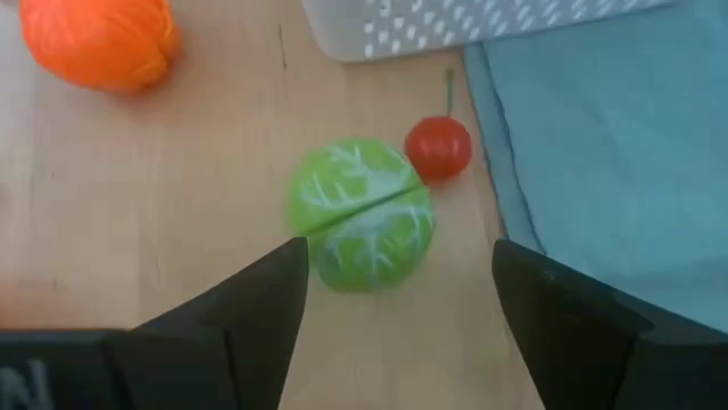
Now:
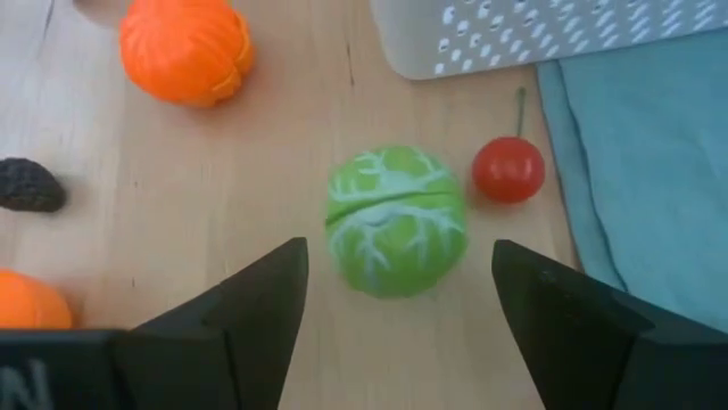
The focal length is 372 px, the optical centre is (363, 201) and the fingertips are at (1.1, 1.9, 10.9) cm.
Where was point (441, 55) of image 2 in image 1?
[369, 36]
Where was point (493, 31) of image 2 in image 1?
[415, 13]
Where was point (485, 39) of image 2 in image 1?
[409, 21]
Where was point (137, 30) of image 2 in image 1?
[39, 7]
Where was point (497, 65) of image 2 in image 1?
[425, 47]
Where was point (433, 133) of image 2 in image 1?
[367, 115]
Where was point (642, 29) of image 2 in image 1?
[553, 12]
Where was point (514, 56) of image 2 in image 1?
[440, 38]
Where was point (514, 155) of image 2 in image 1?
[443, 133]
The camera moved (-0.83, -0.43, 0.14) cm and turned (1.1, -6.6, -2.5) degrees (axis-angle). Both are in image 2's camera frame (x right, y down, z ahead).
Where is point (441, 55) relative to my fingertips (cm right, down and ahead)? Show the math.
In image 1: (369, 36)
Lens distortion: small
Corrected for the turn = (369, 36) rotated by (-1.1, 6.6, 2.5) degrees = (419, 44)
Shift in x = 419 − 441 = -22 px
Pixels from centre = 419 − 363 = 56 px
Depth = (focal length × move right − pixels from centre × move ahead) / shift = (372 × (-0.83) − 56 × 0.14) / (-22) = (-308.76 − 7.84) / (-22) = -316.6 / (-22) = 14.4 cm
Right of the camera = (x − centre x) × depth / focal length = (441 − 363) × 14.4 / 372 = 3.0 cm
Down from the camera = (y − centre y) × depth / focal length = (55 − 201) × 14.4 / 372 = -5.7 cm
Offset = (right, down, depth) − fingertips = (3.0, -5.7, 14.4) − (1.1, 1.9, 10.9) = (1.9, -7.6, 3.5) cm
Between the fingers? no
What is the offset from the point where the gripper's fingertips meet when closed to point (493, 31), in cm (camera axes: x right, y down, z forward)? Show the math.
In image 1: (415, 13)
Lens distortion: small
Corrected for the turn = (415, 13) rotated by (-1.1, 6.6, 2.5) degrees = (467, 21)
Shift in x = 467 − 493 = -26 px
Pixels from centre = 467 − 363 = 104 px
Depth = (focal length × move right − pixels from centre × move ahead) / shift = (372 × (-0.83) − 104 × 0.14) / (-26) = (-308.76 − 14.56) / (-26) = -323.32 / (-26) = 12.4 cm
Right of the camera = (x − centre x) × depth / focal length = (493 − 363) × 12.4 / 372 = 4.3 cm
Down from the camera = (y − centre y) × depth / focal length = (31 − 201) × 12.4 / 372 = -5.7 cm
Offset = (right, down, depth) − fingertips = (4.3, -5.7, 12.4) − (1.1, 1.9, 10.9) = (3.2, -7.6, 1.5) cm
Between the fingers? no
